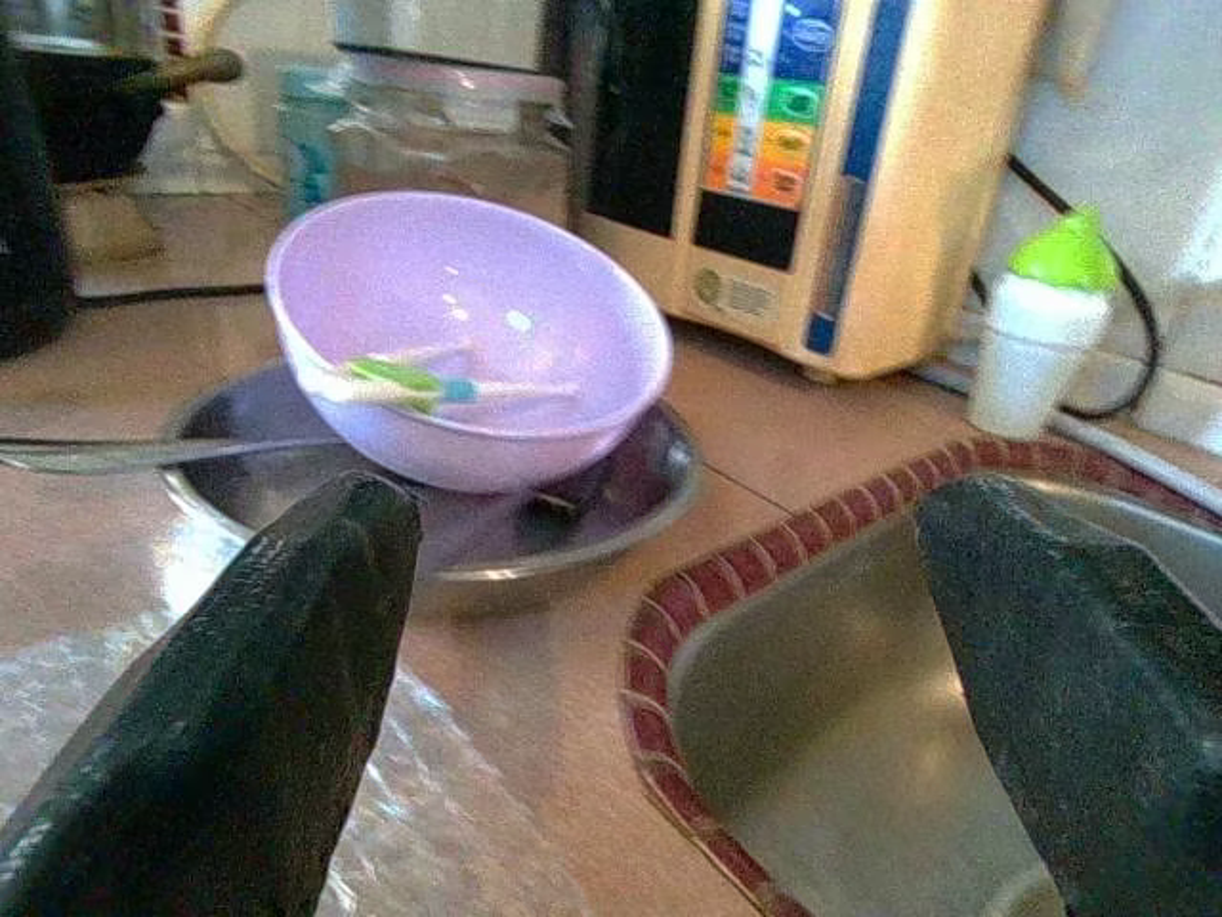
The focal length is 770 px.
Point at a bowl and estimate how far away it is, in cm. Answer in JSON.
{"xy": [409, 276], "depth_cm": 31.6}
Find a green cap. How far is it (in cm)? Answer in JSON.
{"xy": [1066, 256], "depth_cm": 36.9}
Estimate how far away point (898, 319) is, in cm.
40.6
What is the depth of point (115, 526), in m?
0.254
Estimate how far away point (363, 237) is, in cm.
30.1
